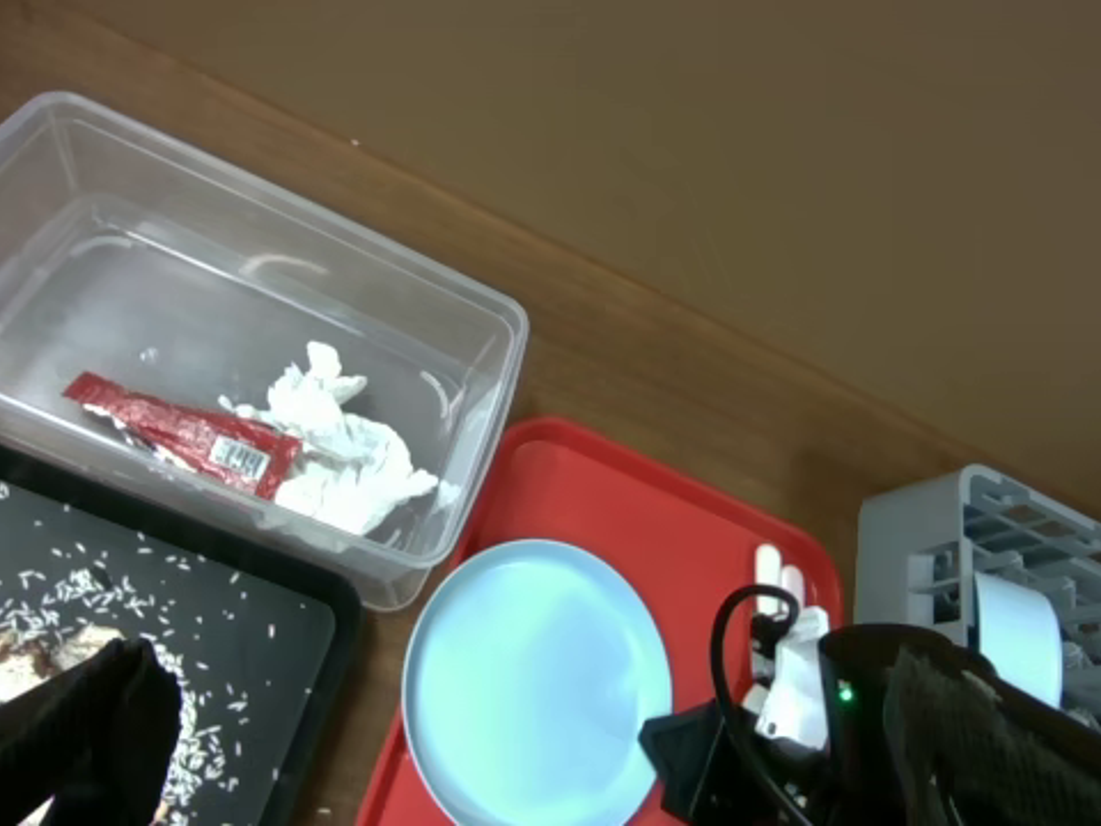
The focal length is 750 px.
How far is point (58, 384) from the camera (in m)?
0.457
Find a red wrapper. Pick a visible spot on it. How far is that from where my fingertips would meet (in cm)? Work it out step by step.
Where the fingertips would meet: at (525, 677), depth: about 9.5 cm
Red wrapper: at (228, 446), depth: about 44.3 cm
Forward = object depth - fingertip depth = 44.3 - 9.5 = 34.8 cm
Right of the fingertips: about -18.1 cm
Down from the fingertips: about -1.5 cm
Total distance = sqrt(forward^2 + right^2 + down^2) = sqrt(34.8^2 + (-18.1)^2 + (-1.5)^2) = 39.3 cm
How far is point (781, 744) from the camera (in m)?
0.388
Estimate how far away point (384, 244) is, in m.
0.463
